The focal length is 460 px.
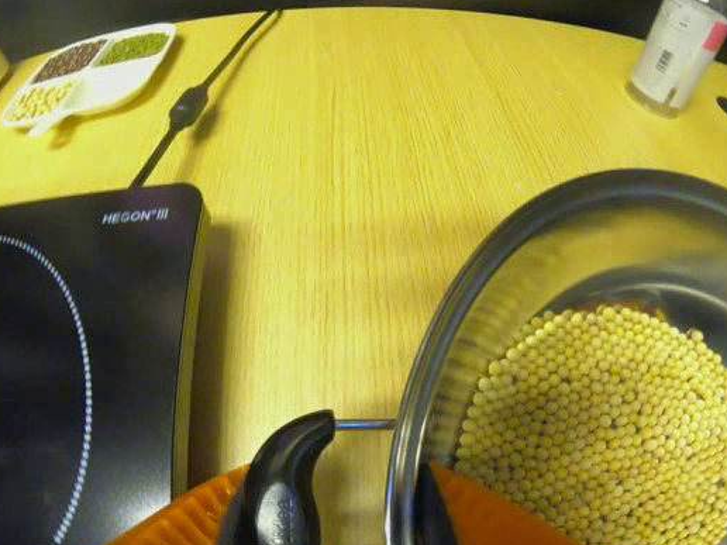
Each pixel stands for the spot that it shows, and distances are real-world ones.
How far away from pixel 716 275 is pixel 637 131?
171mm

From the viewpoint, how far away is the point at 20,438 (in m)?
0.13

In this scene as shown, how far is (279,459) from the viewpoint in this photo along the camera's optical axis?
0.12 meters

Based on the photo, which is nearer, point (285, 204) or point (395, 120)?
point (285, 204)

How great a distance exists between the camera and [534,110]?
29.3cm

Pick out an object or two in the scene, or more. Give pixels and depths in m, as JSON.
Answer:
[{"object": "steel pot", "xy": [637, 390], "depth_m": 0.182}, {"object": "black induction cooktop", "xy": [2, 390], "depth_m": 0.142}, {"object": "yellow wooden table", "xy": [341, 140], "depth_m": 0.273}]

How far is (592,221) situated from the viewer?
6.53 inches

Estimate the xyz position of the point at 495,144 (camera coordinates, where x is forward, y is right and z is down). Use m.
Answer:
(0.273, 0.086, -0.095)

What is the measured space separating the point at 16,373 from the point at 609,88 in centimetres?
46.2

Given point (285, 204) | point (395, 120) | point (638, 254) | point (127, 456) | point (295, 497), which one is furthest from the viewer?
point (395, 120)

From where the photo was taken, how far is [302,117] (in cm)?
28.4

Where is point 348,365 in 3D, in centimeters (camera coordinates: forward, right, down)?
(20.1, -0.7, 4.8)

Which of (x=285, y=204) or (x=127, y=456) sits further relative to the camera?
(x=285, y=204)

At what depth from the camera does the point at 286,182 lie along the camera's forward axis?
0.26 m

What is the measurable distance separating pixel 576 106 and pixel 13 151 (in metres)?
0.46

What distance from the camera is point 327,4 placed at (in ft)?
1.24

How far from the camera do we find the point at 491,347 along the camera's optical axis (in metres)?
0.18

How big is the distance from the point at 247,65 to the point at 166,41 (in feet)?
0.32
